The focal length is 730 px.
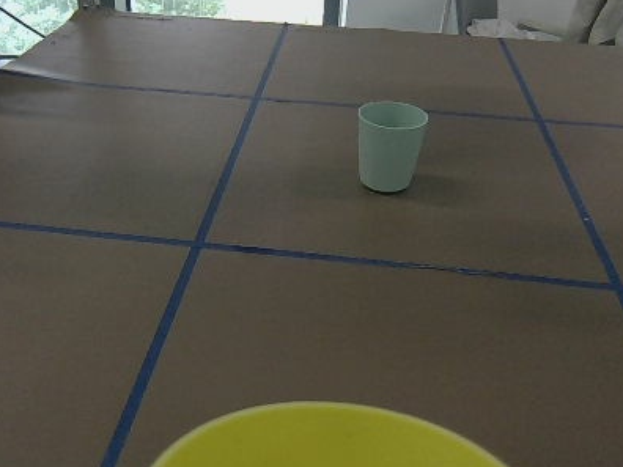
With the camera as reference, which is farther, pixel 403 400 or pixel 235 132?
pixel 235 132

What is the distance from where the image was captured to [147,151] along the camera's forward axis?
878 mm

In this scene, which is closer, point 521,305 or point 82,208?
point 521,305

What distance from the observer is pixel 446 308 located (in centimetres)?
65.1

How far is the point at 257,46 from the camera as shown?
1.252 meters

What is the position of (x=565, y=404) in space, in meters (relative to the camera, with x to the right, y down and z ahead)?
(0.190, 0.128, 0.558)

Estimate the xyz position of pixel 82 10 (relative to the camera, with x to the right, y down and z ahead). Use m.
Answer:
(-0.436, -0.426, 1.370)

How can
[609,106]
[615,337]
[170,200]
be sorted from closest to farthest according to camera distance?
1. [615,337]
2. [170,200]
3. [609,106]

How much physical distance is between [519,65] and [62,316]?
0.918 metres

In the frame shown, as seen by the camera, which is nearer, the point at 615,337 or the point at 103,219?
the point at 615,337

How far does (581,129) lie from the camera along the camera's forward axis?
1020 millimetres

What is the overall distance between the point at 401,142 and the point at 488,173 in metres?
0.154

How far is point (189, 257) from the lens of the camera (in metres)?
0.689

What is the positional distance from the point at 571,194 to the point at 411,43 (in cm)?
55.6

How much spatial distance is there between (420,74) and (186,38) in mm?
410

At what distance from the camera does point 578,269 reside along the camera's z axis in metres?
0.719

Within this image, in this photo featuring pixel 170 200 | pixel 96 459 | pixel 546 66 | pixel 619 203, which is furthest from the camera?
pixel 546 66

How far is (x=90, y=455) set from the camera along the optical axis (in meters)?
0.480

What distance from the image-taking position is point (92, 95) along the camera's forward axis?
101.6 cm

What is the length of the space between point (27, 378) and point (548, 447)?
38.1 cm

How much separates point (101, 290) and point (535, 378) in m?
0.370

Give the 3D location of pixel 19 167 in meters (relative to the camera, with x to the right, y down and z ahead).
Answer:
(-0.335, -0.076, 0.820)

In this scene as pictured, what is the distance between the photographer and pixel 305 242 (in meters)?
0.726
